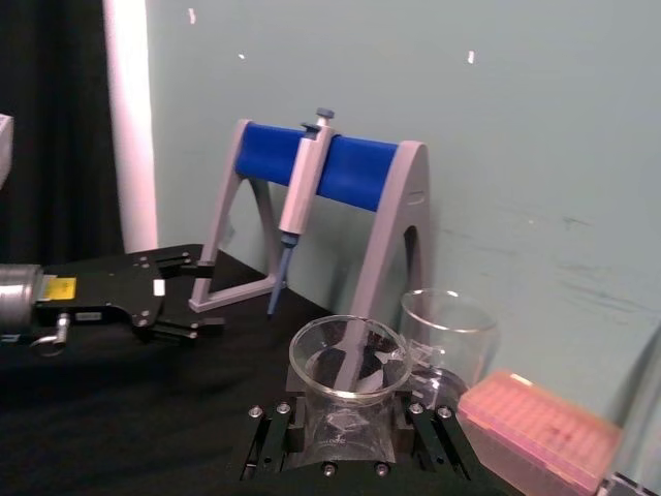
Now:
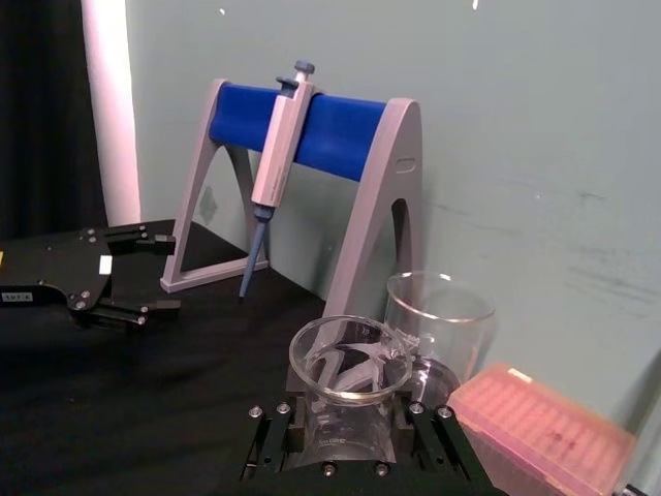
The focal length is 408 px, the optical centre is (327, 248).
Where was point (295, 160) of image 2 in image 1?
[318, 193]
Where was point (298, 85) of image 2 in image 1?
[321, 129]
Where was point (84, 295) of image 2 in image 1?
[144, 313]
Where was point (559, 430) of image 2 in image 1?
[557, 425]
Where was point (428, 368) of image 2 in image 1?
[439, 376]
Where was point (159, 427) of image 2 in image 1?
[204, 430]
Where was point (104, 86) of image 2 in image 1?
[126, 120]
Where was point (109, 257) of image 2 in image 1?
[162, 281]
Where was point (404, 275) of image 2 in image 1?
[416, 292]
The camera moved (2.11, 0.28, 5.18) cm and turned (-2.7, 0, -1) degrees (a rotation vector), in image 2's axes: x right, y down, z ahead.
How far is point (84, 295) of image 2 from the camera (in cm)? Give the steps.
Same point in image 1: (144, 313)
Lens distortion: small
Corrected for the turn = (144, 313) rotated by (2.7, 0, 1) degrees = (144, 290)
Shift in x = 144 - 84 = 60 px
Pixels from centre = 144 - 327 = -183 px
Depth = (focal length * move right - pixels from centre * move ahead) / shift = (408 * 2.11 - (-183) * 5.18) / 60 = (860.88 - (-947.94)) / 60 = 1808.82 / 60 = 30.1 cm
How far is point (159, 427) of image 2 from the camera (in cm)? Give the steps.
Same point in image 1: (204, 430)
Lens distortion: small
Corrected for the turn = (204, 430) rotated by (2.7, 0, 1) degrees = (203, 405)
Shift in x = 203 - 159 = 44 px
Pixels from centre = 203 - 327 = -124 px
Depth = (focal length * move right - pixels from centre * move ahead) / shift = (408 * 2.11 - (-124) * 5.18) / 44 = (860.88 - (-642.32)) / 44 = 1503.2 / 44 = 34.2 cm
